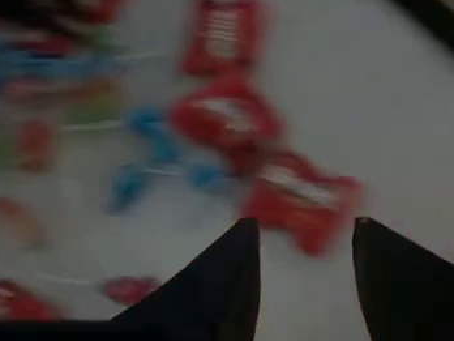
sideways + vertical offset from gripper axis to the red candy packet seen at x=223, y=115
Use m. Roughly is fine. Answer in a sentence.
The sideways and vertical offset from the gripper's axis to the red candy packet seen at x=223, y=115 is 0.05 metres to the left and 0.03 metres down.

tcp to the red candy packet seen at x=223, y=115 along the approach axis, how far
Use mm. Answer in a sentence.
Projected onto the approach axis, the distance from the fingertips to the red candy packet seen at x=223, y=115 comes to 229 millimetres.

